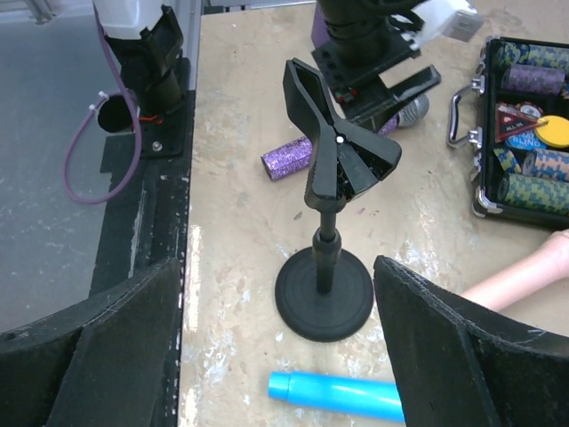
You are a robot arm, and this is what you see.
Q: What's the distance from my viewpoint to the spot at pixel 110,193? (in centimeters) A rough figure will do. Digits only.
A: 49
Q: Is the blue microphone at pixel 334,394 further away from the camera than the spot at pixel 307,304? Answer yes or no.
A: No
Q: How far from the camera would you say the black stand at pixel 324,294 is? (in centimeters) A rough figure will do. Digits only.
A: 42
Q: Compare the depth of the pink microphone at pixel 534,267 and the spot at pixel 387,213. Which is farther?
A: spot at pixel 387,213
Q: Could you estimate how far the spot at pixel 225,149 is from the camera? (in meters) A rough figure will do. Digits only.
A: 0.55
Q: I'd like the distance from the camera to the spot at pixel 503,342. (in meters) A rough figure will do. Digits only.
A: 0.07
